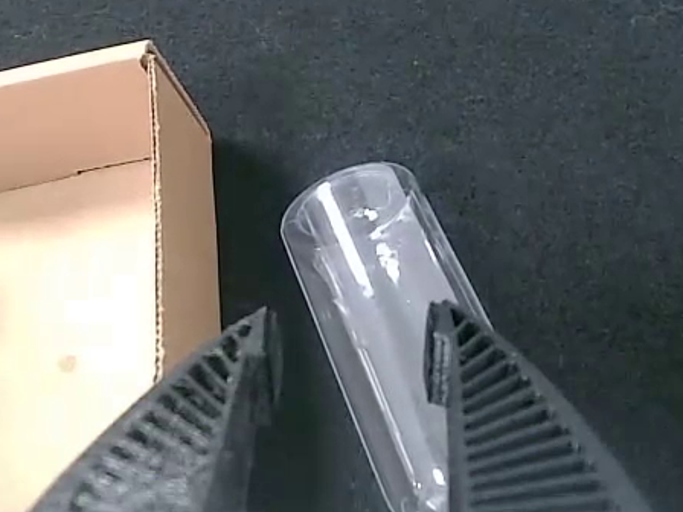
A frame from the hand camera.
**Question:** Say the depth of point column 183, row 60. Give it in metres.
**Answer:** It's about 0.267 metres away.

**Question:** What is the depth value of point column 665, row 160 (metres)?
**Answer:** Roughly 0.206 metres from the viewpoint.

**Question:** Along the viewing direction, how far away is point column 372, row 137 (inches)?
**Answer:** Its depth is about 9.1 inches.

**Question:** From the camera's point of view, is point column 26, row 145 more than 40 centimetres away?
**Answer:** No

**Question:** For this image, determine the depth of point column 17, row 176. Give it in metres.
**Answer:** Somewhere near 0.248 metres.

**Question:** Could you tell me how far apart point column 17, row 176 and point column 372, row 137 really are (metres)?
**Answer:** It's about 0.128 metres.

